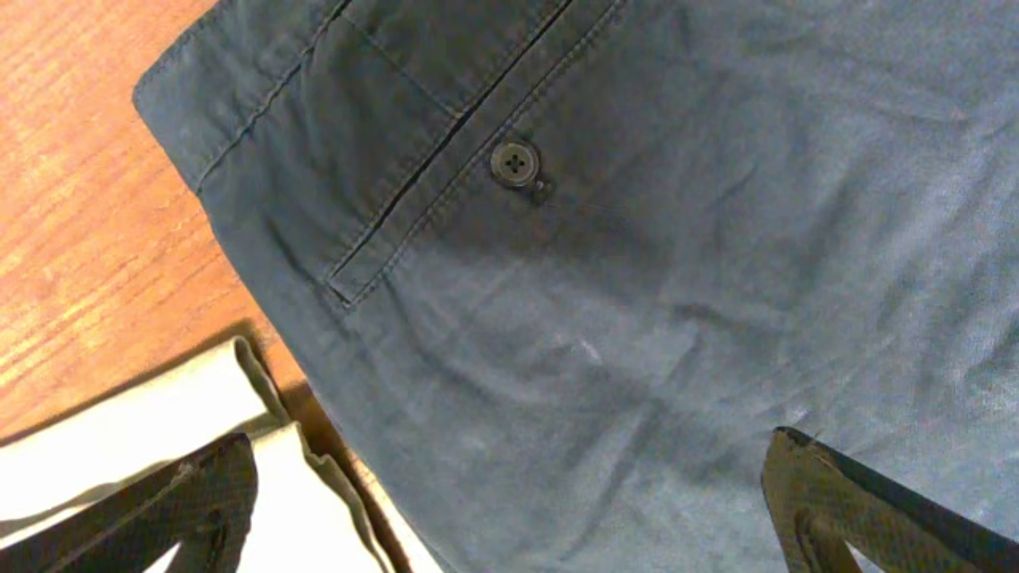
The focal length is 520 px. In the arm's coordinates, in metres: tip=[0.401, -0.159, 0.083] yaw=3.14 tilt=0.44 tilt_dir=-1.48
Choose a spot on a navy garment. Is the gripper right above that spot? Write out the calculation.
Navy garment: at (564, 347)
Spot straight below the gripper: (515, 394)
Offset right in the image ~ 0.016 m
Offset up in the image ~ 0.015 m
Image right, in the arm's axes = (cos(yaw), sin(yaw)) = (cos(3.14), sin(3.14)) = (-1.000, 0.002)
Image up, in the arm's axes = (-sin(yaw), cos(yaw)) = (-0.002, -1.000)
Move = offset right * image right + offset up * image up = 0.016 * (-1.000, 0.002) + 0.015 * (-0.002, -1.000) = (-0.016, -0.015) m
Target = tip + move = (0.401, -0.159) + (-0.016, -0.015) = (0.385, -0.174) m
Length of the move = sqrt((-0.016)**2 + (-0.015)**2) = 0.022 m
Lined up (within 0.02 m)? 0.022 >= 0.02, so no
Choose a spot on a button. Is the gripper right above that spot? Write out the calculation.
Button: at (515, 156)
Spot straight below the gripper: (515, 394)
Offset right in the image ~ 0.000 m
Offset up in the image ~ 0.076 m
Image right, in the arm's axes = (cos(yaw), sin(yaw)) = (cos(3.14), sin(3.14)) = (-1.000, 0.002)
Image up, in the arm's axes = (-sin(yaw), cos(yaw)) = (-0.002, -1.000)
Move = offset right * image right + offset up * image up = 0.000 * (-1.000, 0.002) + 0.076 * (-0.002, -1.000) = (0.000, -0.076) m
Target = tip + move = (0.401, -0.159) + (0.000, -0.076) = (0.401, -0.235) m
Length of the move = sqrt(0.000**2 + (-0.076)**2) = 0.076 m
Lined up (within 0.02 m)? 0.076 >= 0.02, so no
